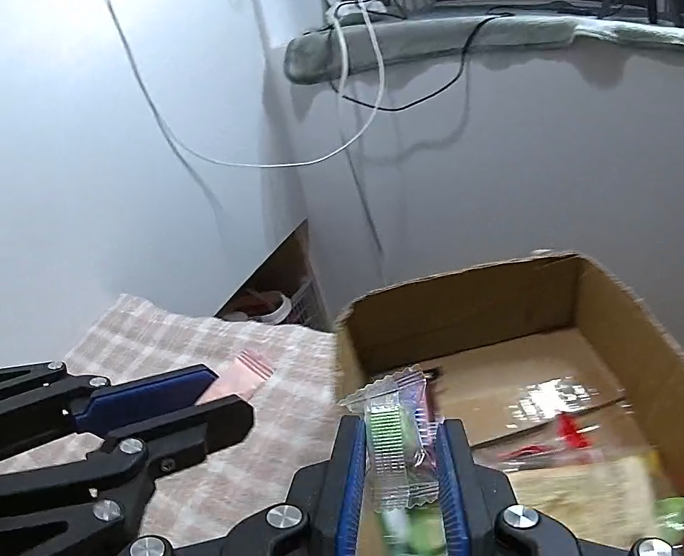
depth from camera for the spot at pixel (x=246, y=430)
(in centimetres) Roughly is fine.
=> Approximately 16 cm.
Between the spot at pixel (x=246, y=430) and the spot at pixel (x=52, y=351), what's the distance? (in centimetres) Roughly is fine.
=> Approximately 36 cm.
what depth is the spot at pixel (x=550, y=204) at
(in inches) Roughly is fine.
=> Approximately 23 in.
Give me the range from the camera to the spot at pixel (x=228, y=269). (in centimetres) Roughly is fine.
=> Approximately 64 cm.
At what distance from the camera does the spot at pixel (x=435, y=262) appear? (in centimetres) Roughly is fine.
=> Approximately 73 cm.
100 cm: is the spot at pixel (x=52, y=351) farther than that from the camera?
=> No.
